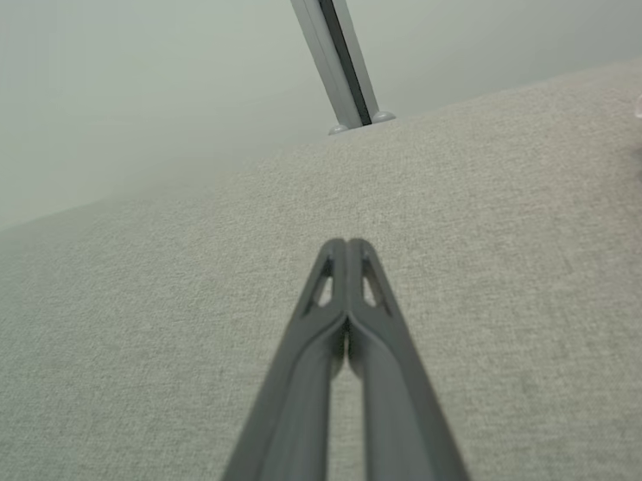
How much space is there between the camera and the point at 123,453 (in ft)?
0.650

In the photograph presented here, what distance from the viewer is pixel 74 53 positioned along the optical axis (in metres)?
0.673

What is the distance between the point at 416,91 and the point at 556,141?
0.428 m

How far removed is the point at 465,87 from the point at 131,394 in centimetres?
60.0

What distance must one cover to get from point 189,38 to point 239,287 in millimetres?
525

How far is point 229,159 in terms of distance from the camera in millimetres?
764

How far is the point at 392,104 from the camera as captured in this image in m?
0.667

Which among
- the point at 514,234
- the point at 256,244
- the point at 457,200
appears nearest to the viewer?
the point at 514,234

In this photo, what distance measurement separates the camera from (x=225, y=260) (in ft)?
0.924

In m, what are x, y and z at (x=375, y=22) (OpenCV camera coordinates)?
(0.077, -0.309, 0.589)

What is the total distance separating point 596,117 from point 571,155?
0.049 metres

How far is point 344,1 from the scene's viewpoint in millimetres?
578

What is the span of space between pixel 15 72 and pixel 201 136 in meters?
0.311

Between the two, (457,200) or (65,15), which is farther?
(65,15)

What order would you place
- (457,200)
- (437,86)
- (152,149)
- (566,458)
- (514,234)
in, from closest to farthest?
(566,458) < (514,234) < (457,200) < (437,86) < (152,149)

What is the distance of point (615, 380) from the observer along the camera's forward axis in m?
0.141

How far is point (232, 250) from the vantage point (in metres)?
0.289

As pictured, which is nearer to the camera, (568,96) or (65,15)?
(568,96)

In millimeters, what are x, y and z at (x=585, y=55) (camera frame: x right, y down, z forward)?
(374, -263, 565)

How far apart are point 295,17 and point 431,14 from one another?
0.192 metres

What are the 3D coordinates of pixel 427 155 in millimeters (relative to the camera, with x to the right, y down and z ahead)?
(76, -61, 298)

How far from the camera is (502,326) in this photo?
0.171m

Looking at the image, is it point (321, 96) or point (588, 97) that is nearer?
point (588, 97)
